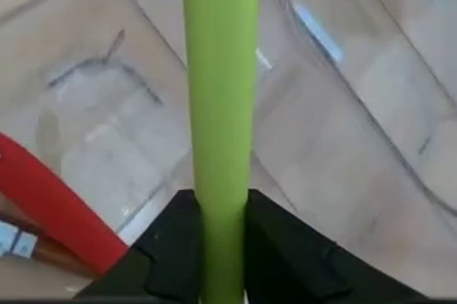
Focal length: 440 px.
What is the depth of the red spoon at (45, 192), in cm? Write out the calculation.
Real span ≈ 1.8 cm
Edges: (28, 213), (59, 177)
Apparent span = √((59 − 28)² + (213 − 177)²) = 48 px
Depth = focal length × real span / apparent span = 440 × 1.8 / 48 = 16.5 cm
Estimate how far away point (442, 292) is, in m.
0.280
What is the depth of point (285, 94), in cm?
26.5
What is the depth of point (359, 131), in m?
0.285
